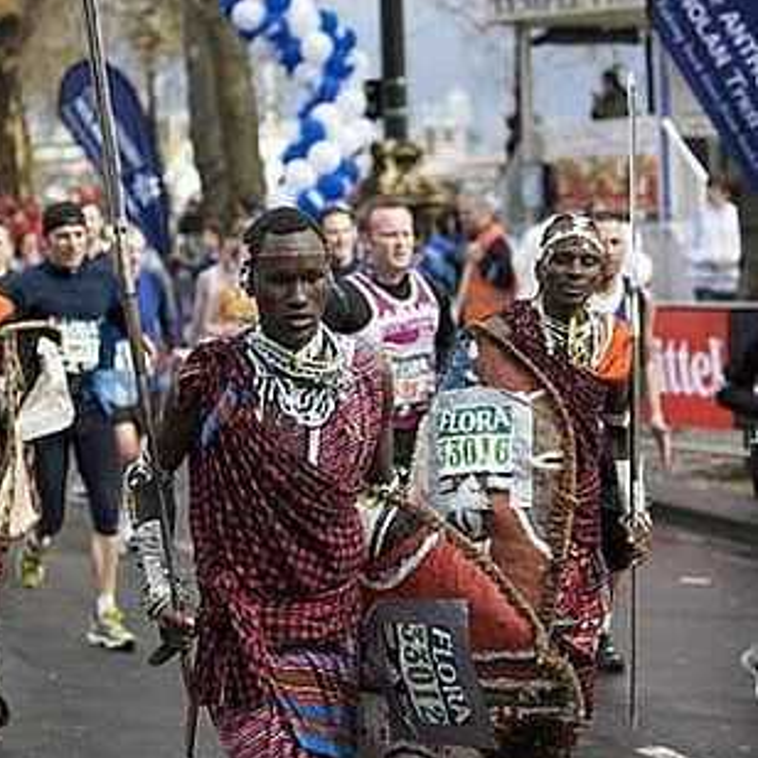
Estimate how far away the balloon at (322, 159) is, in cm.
1776.6
